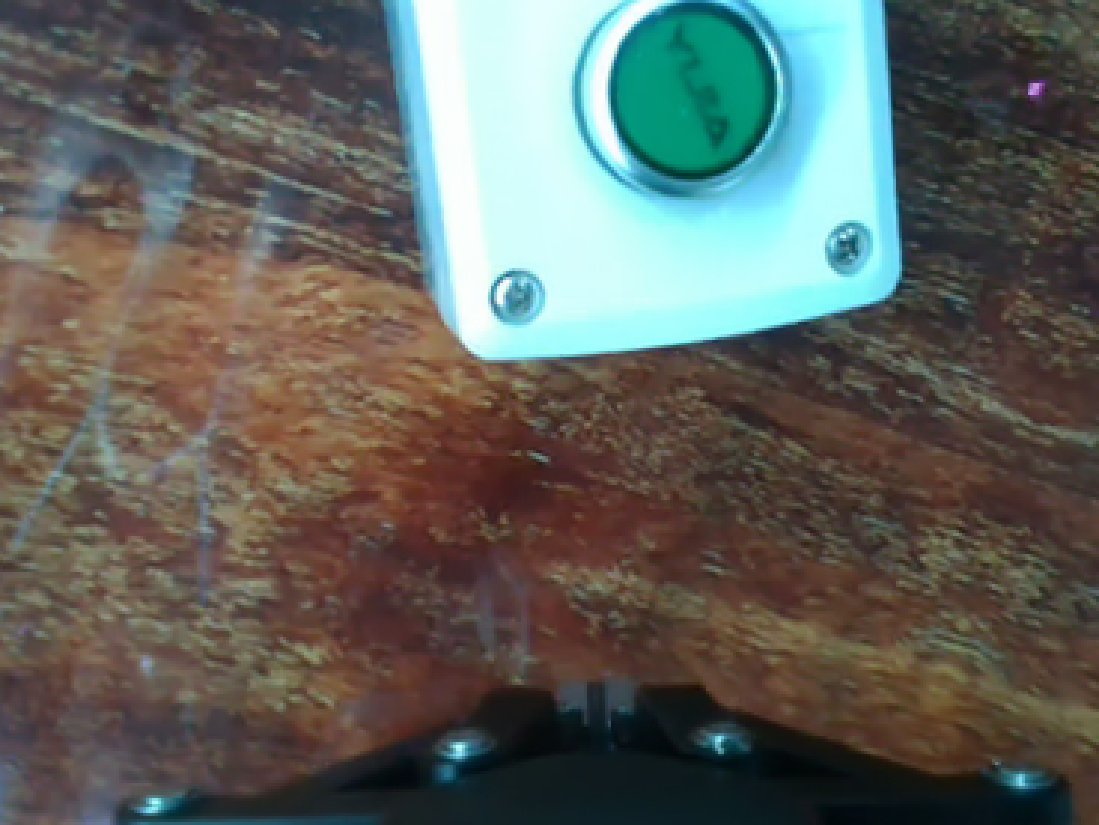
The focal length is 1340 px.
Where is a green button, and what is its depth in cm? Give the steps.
Position in the image: (692, 72)
Endpoints: (631, 29), (751, 149)
Size in pixels = √((751 - 631)² + (149 - 29)²) = 170 px
Physical size ≈ 2.3 cm
Depth = focal length × physical size / size in pixels = 1340 × 2.3 / 170 = 18.1 cm
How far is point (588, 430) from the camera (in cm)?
27.7
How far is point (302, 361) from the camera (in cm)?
26.2
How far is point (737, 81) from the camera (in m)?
0.18
